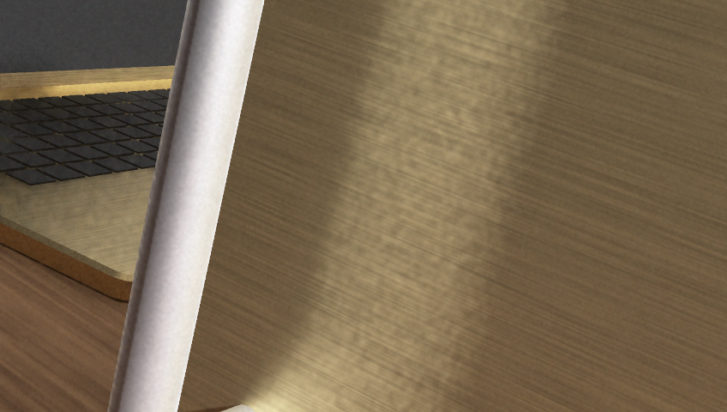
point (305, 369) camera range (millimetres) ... 224
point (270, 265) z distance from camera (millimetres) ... 226
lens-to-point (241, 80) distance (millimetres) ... 187
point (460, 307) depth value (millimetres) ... 205
